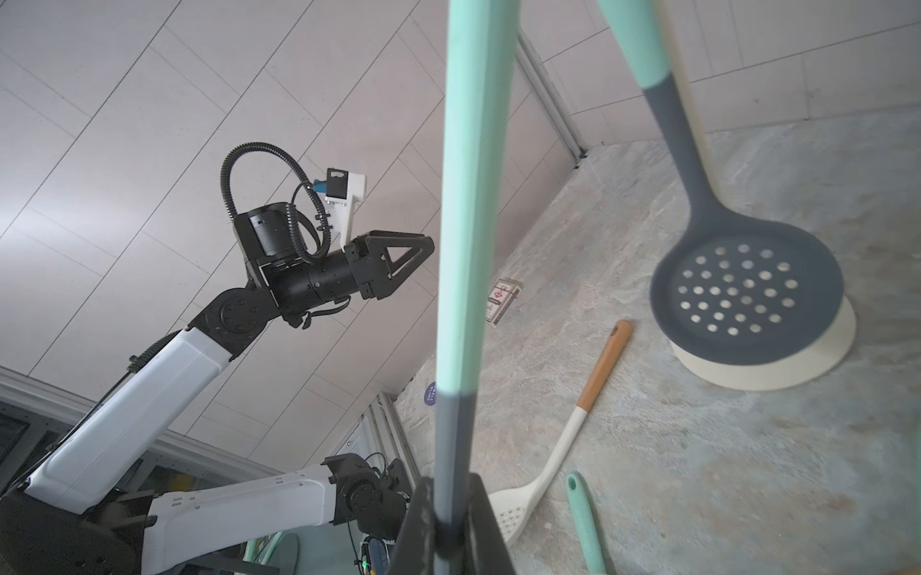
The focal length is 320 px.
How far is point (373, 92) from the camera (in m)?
0.632
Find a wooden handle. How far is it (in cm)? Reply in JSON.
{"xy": [621, 330], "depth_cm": 42.8}
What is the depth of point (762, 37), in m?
0.384
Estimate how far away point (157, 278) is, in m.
0.602
